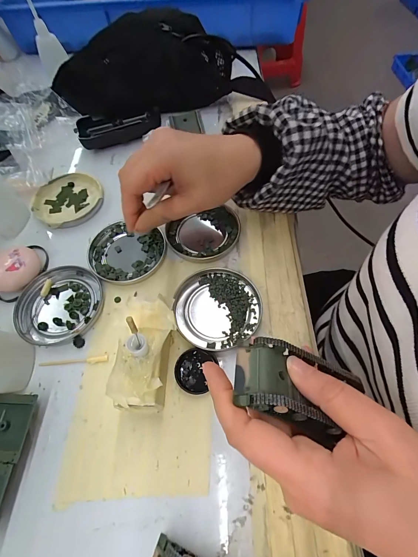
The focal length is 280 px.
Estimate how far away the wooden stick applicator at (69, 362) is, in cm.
23.8
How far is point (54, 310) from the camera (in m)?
0.260
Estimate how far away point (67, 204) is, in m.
0.325
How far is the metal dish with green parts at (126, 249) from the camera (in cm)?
28.8
